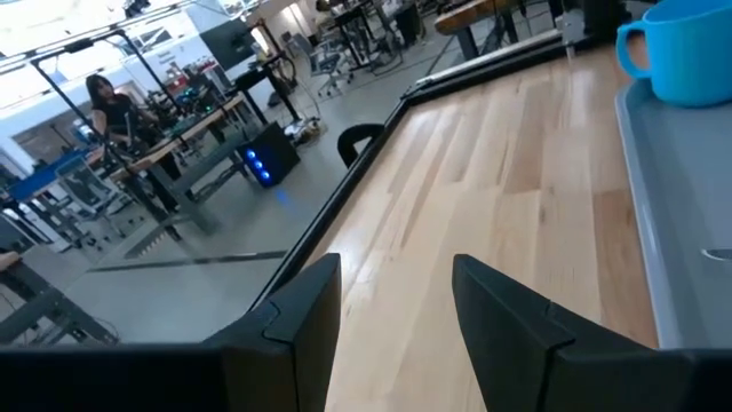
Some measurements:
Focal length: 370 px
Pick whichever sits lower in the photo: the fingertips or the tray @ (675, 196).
In the photo, the fingertips appear lower than the tray @ (675, 196).

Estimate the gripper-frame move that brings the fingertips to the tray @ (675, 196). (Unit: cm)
Shift 22.6 cm right, 3.2 cm down and 17.3 cm forward.

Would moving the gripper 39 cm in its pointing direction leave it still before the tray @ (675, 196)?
No

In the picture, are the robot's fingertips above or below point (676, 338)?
The robot's fingertips appear above point (676, 338) in the picture.

